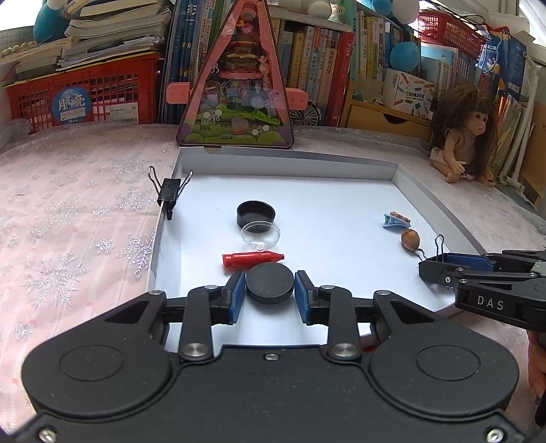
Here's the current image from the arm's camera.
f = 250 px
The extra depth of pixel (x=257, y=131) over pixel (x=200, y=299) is 29.5 centimeters.
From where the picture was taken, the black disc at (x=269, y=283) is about 16.1 centimeters away.
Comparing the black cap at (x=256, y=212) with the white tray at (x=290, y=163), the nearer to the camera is the black cap.
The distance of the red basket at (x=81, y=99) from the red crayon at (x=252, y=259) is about 47.0 centimeters.
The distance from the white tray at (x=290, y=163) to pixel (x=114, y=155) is 24.6 centimeters.
